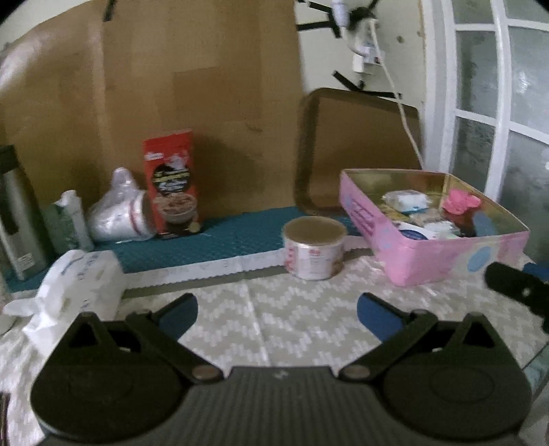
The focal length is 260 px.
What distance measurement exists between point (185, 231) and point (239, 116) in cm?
24.9

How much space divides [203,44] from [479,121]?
26.68 inches

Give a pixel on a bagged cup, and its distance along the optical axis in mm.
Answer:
(120, 213), 397 mm

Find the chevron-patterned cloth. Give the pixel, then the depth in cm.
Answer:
[275,302], 28.5 cm

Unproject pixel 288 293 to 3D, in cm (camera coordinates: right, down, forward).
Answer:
(0.9, 7.1, 29.8)

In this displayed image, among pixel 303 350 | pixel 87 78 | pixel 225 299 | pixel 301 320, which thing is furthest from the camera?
pixel 87 78

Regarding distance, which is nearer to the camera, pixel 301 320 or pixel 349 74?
pixel 301 320

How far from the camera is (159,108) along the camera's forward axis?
0.41 meters

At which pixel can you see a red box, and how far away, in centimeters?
(172, 184), 38.9 centimeters

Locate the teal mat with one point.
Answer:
(223,240)

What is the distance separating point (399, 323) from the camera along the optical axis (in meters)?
0.10

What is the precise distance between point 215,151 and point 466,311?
506 millimetres

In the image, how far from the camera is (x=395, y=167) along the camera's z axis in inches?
23.46

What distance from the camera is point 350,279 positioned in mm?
315

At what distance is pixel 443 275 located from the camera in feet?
0.95

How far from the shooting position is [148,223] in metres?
0.41

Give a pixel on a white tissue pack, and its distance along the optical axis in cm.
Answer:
(76, 285), 20.5 cm

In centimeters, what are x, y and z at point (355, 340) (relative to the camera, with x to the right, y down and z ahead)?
(7.5, 10.6, 23.2)

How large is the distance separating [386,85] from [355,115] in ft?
0.49

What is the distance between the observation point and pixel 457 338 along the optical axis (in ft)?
0.20

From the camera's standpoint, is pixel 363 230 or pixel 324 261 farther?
pixel 363 230

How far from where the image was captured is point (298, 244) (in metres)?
0.30
